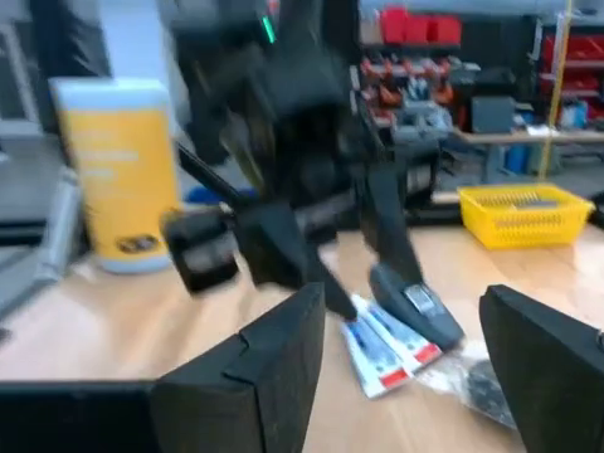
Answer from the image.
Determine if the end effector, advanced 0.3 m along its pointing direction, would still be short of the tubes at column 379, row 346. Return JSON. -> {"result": false}
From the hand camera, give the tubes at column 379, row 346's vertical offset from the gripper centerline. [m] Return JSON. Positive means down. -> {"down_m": 0.150}
